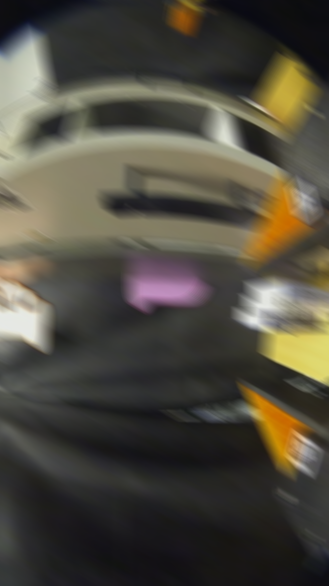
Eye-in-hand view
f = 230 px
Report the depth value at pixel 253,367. Approximately 72.4 centimetres.
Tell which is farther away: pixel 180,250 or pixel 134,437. Pixel 134,437.
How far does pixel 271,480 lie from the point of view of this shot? Approximately 28.5 centimetres.
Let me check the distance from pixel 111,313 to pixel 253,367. Approximately 60.6 centimetres.
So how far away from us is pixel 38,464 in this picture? Approximately 29.1 centimetres.
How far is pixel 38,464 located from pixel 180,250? Approximately 55.8 centimetres.
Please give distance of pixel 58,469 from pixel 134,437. Approximately 23.4 centimetres.
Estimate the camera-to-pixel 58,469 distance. Approximately 29.7 centimetres.
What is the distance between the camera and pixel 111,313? Approximately 66.9 centimetres.
